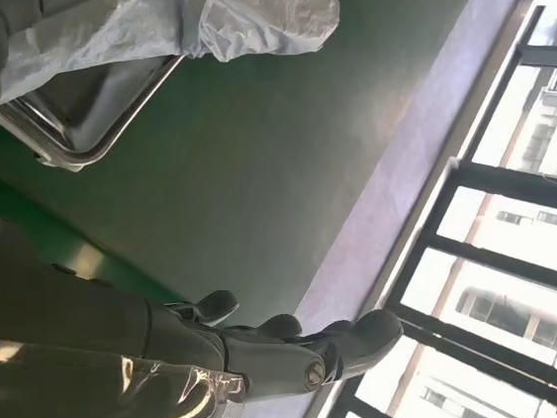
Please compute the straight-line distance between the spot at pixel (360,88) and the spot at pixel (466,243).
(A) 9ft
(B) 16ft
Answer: A
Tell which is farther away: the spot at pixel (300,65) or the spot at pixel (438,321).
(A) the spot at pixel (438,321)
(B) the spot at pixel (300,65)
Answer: A
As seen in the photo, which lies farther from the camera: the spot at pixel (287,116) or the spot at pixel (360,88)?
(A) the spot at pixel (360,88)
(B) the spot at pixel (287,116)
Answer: A
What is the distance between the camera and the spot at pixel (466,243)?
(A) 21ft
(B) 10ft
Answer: B
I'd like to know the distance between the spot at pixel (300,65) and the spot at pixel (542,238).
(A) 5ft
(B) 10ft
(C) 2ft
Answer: B
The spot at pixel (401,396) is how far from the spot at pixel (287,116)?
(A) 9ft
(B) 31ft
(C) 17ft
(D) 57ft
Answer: A
